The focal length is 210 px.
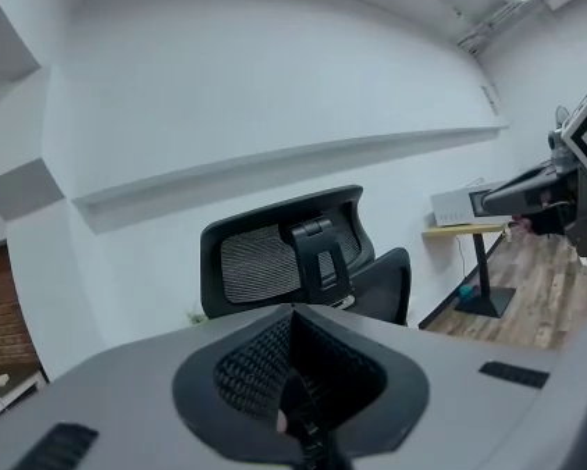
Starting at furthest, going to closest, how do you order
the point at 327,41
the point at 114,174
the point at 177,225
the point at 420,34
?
the point at 420,34, the point at 327,41, the point at 177,225, the point at 114,174

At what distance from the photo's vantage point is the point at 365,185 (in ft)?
4.673

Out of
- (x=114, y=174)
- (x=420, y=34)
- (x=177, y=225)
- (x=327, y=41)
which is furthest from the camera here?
(x=420, y=34)

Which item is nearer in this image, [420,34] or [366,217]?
[366,217]

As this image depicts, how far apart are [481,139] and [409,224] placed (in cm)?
237.7

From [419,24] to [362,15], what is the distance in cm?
141.8

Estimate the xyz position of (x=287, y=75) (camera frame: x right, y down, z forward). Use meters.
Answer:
(-0.038, -0.995, 1.082)

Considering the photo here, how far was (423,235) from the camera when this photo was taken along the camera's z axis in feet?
5.327

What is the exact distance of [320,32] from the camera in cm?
120.1

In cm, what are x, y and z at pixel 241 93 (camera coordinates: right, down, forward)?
(-29.4, -77.8, 98.0)

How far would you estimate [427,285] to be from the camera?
63.71 inches

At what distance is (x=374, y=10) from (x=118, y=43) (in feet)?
8.716

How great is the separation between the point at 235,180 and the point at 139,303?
82.8 centimetres

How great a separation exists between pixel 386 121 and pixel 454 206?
820mm

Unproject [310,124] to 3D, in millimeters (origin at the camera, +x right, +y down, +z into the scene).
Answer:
(107, -657, 1135)

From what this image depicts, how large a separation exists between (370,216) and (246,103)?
3.575 ft

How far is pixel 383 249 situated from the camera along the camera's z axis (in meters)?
1.454

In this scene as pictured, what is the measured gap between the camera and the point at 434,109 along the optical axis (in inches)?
65.50

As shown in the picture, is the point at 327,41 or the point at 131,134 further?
the point at 327,41

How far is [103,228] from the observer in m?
0.857

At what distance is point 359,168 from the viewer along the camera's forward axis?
141.1 cm

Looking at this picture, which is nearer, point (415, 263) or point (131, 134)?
point (131, 134)

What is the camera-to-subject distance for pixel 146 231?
945 millimetres
